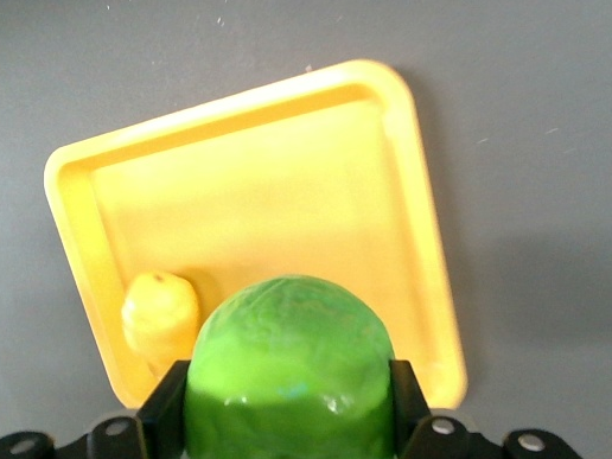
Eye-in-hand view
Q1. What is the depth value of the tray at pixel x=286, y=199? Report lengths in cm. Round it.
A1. ~35 cm

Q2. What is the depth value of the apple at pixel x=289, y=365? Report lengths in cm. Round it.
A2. ~13 cm

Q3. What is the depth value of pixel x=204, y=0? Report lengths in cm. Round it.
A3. ~33 cm

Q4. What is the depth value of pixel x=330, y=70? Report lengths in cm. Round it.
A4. ~30 cm

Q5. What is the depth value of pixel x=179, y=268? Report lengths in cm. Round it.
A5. ~40 cm

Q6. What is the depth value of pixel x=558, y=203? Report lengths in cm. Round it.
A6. ~30 cm

